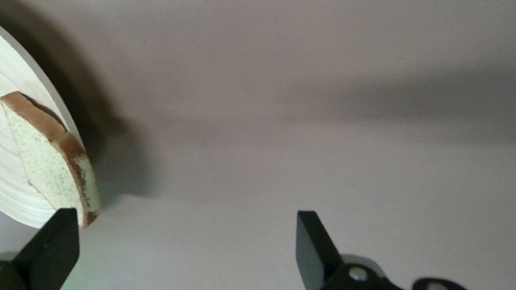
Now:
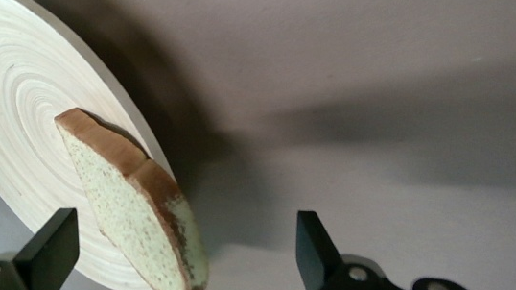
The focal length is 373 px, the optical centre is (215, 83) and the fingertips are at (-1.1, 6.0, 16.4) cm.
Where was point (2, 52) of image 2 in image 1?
out of view
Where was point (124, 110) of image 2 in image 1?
[51, 97]
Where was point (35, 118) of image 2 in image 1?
out of view
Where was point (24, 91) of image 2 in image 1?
out of view
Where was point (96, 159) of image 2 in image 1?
[30, 129]
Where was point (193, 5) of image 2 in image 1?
[102, 38]
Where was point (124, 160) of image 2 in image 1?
[50, 131]
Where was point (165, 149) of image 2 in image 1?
[78, 125]
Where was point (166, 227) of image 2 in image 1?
[73, 173]
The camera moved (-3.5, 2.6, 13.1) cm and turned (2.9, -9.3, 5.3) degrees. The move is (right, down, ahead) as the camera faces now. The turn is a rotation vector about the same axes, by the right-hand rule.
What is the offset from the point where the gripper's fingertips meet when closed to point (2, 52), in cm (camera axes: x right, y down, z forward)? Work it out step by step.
In image 1: out of view, so can't triangulate
Depth ≈ 29.4 cm
Right of the camera ≈ -17.0 cm
Down from the camera ≈ -2.5 cm
From the fingertips = (right, down, depth) - fingertips = (-17.0, -2.5, 29.4) - (-1.1, 6.0, 16.4) = (-15.9, -8.5, 13.0) cm
Between the fingers? no
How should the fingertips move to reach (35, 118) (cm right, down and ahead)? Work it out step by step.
In image 1: out of view, so can't triangulate
Depth ≈ 33.3 cm
Right of the camera ≈ -16.3 cm
Down from the camera ≈ 3.2 cm
From the fingertips = (right, down, depth) - fingertips = (-16.3, 3.2, 33.3) - (-1.1, 6.0, 16.4) = (-15.2, -2.8, 16.9) cm
Between the fingers? no
